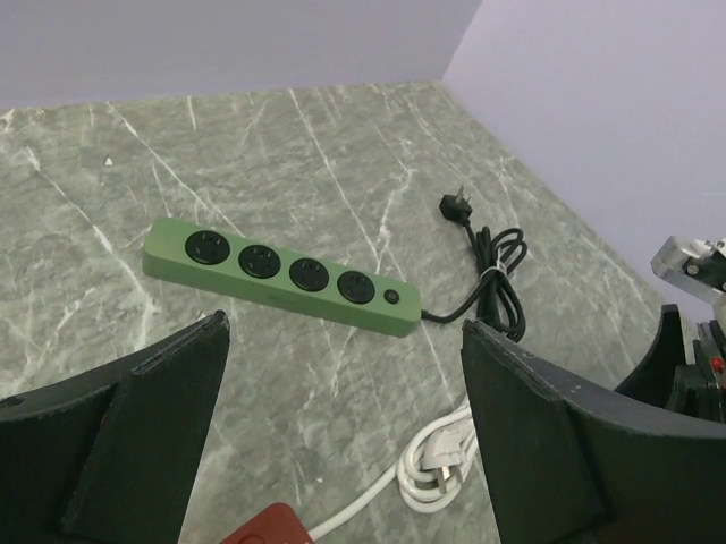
**Question:** Checking: how far is the spot at (x=142, y=433) from my camera right now? Answer in centimeters.
**Answer:** 9.2

**Question:** What is the depth value of the spot at (x=337, y=466)? Answer in centimeters.
**Answer:** 33.5

**Question:** The spot at (x=691, y=200): less than 120 centimeters from camera?
**Answer:** yes

**Question:** Which has the larger depth value, the spot at (x=167, y=409) or the spot at (x=446, y=197)?
**Answer:** spot at (x=446, y=197)

**Question:** How far is the spot at (x=270, y=119) from where the picture was taken? Answer in centimeters.
**Answer:** 56.7

**Question:** Camera-to-spot at (x=556, y=168) range? Answer in centimeters.
**Answer:** 73.8

